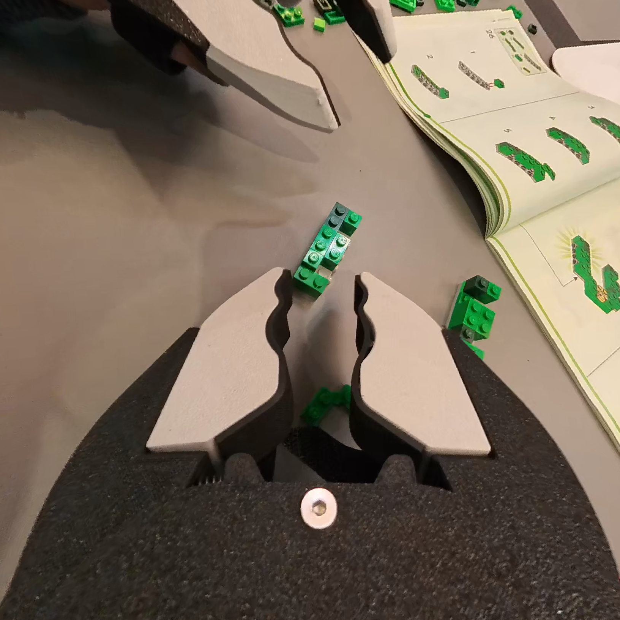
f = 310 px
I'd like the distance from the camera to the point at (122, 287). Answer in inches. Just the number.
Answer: 5.5
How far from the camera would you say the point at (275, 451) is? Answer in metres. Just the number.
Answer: 0.136
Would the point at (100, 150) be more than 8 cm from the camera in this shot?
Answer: Yes
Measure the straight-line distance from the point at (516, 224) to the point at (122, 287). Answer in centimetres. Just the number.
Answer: 22.8
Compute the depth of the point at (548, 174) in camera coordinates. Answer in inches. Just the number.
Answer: 7.3
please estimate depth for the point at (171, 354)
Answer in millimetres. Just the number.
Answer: 86
